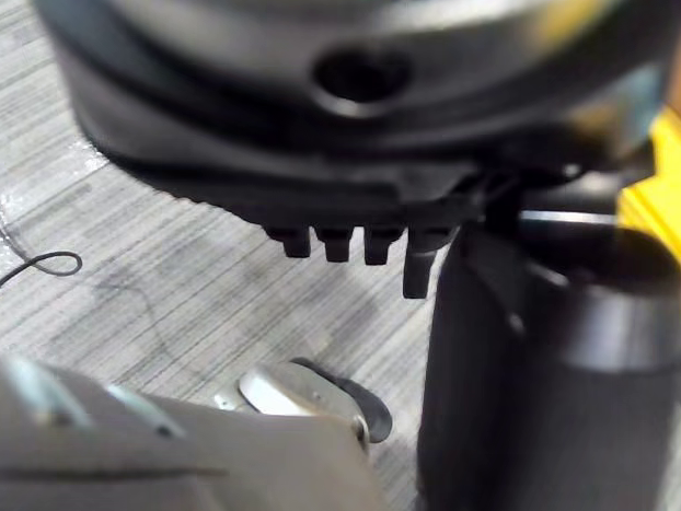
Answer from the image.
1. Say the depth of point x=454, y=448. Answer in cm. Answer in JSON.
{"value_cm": 6.5}
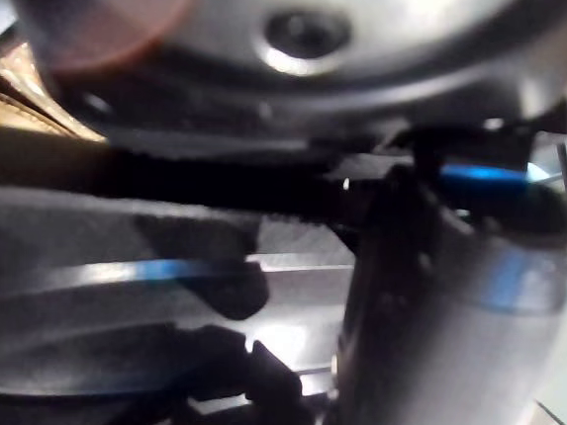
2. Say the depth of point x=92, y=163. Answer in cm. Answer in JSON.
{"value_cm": 6.7}
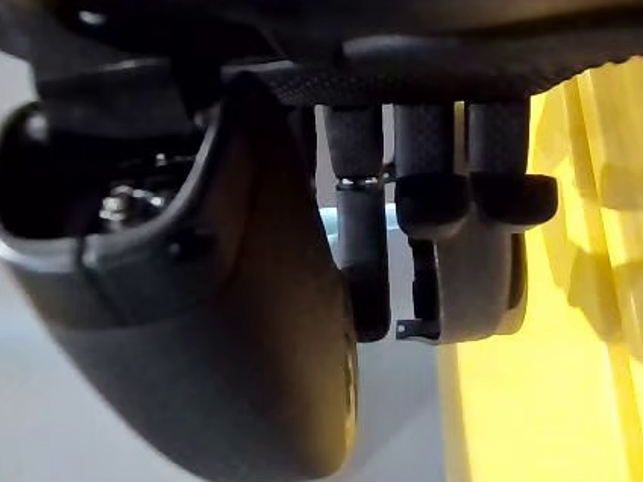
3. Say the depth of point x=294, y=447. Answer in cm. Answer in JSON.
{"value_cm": 7.0}
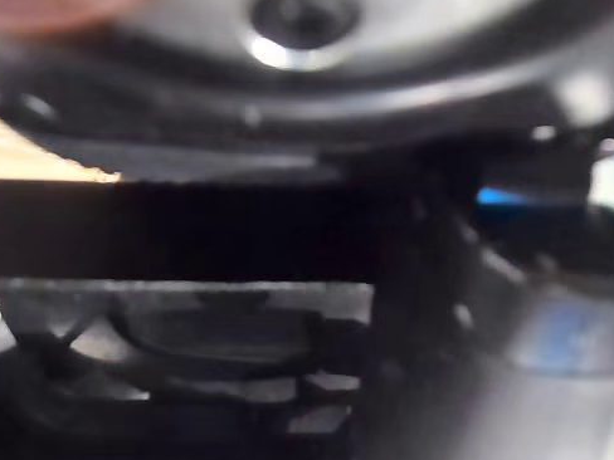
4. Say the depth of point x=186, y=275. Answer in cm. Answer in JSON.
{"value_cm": 6.5}
